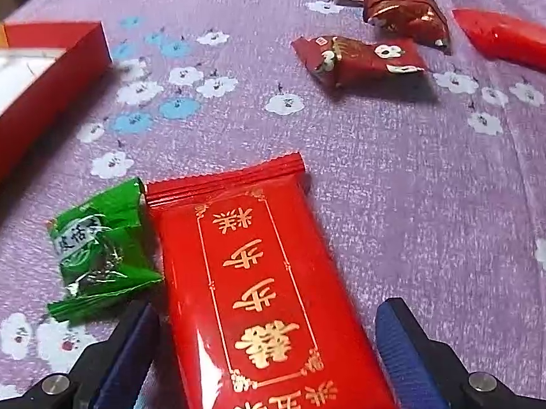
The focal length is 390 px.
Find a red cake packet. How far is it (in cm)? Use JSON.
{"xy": [283, 383], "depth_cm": 9.6}
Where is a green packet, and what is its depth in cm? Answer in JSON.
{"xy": [99, 237], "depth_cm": 13.1}
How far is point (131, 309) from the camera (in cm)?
10.6
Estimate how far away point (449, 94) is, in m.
0.192
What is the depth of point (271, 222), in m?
0.131
